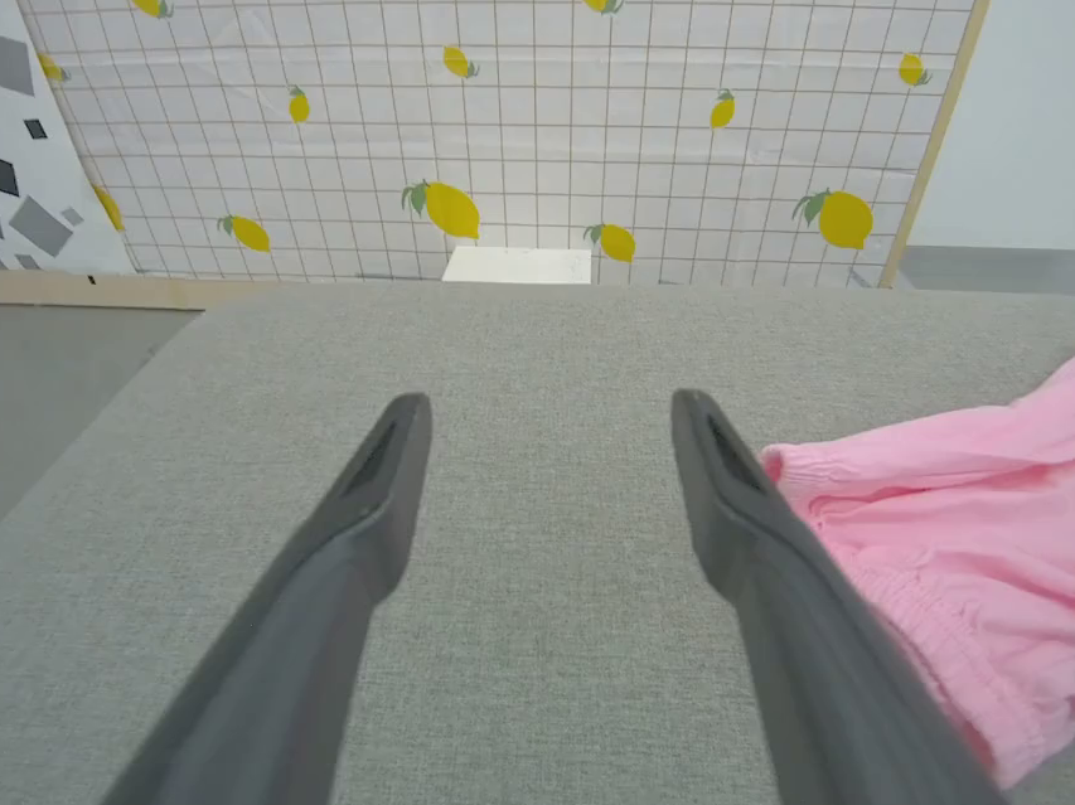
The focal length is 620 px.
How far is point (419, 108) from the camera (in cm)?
86.4
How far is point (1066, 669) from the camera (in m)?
0.188
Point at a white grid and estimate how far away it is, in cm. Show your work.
Position in the image: (570, 136)
Edges: (64, 111), (937, 111)
Apparent size = 937 - 64 = 873 px
Real size: about 124.6 cm
Distance from the camera = focal length * real size / apparent size = 620 * 124.6 / 873 = 88.5 cm
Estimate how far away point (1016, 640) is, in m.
0.193
